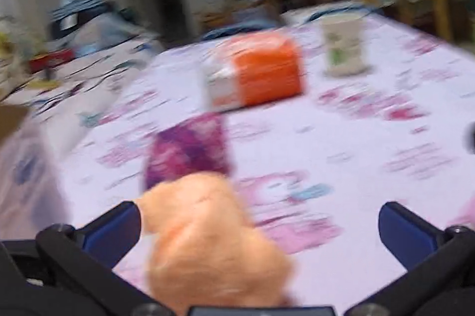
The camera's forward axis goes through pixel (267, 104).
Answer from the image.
Query: Give the orange tissue pack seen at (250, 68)'s coordinates in the camera frame, in inches, with axes x forward, y right, z up.
Result: (16.0, -0.4, 2.1)
Query: Please state where the paper cup is relative to the camera as three numbers (x, y, z) in inches, using axes x forward, y right, z up.
Result: (17.3, 3.9, 4.3)
